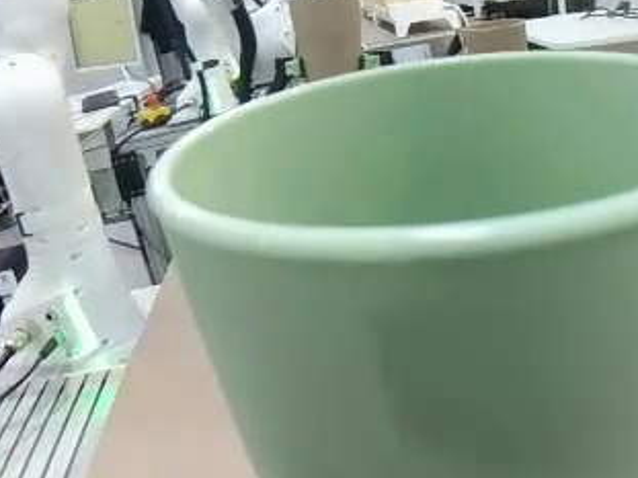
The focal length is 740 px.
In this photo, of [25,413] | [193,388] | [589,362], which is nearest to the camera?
[589,362]

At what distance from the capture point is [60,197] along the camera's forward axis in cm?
88.9

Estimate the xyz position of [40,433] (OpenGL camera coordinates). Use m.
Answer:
(-0.331, -0.224, -0.801)

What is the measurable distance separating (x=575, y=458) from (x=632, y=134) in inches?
2.25

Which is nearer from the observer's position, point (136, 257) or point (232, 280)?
point (232, 280)

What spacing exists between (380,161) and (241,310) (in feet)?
0.184

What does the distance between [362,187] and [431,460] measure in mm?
59

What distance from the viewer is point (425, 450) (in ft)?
0.223

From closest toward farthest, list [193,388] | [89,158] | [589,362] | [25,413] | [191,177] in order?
1. [589,362]
2. [191,177]
3. [193,388]
4. [25,413]
5. [89,158]

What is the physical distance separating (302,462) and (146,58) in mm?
3694

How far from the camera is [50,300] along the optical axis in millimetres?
920

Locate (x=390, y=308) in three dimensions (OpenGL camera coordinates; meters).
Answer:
(0.006, -0.006, -0.061)

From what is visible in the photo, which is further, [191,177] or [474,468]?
[191,177]

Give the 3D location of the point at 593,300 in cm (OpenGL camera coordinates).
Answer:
(2.3, -0.5, -5.9)

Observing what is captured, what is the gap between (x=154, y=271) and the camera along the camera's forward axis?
8.535 ft

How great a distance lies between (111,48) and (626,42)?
232.2 centimetres

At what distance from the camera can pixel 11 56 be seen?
31.73 inches

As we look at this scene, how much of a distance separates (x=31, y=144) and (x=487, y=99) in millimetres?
815

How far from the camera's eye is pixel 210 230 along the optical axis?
68 mm

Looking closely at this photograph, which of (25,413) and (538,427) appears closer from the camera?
(538,427)

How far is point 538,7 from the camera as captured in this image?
5.262 metres

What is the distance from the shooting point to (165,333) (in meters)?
0.653

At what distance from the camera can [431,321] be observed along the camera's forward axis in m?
0.060
